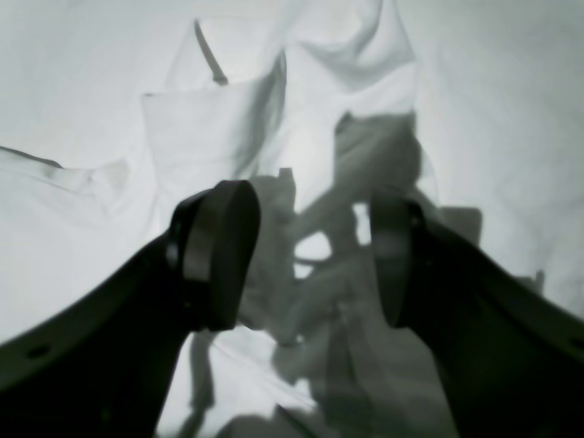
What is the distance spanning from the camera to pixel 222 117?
17.6cm

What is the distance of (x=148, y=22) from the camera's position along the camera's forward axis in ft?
0.637

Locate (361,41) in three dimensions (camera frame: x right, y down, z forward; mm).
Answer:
(36, -92, 172)

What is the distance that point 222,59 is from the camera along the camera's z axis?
0.188 metres

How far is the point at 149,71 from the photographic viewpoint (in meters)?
0.195

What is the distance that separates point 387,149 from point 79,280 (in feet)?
0.608

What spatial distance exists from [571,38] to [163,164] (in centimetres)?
21.6

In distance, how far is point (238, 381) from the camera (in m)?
0.179

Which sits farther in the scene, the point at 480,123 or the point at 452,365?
the point at 480,123

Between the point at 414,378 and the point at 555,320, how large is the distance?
0.436 feet

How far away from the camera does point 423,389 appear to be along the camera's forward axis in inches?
6.64

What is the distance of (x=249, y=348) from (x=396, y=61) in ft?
0.557

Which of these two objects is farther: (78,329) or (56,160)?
(56,160)

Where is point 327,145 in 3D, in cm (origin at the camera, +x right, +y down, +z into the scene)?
(1.9, -3.8, 17.3)

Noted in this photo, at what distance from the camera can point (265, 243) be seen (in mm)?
172

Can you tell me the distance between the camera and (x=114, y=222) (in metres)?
0.192

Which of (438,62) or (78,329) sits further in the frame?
(438,62)
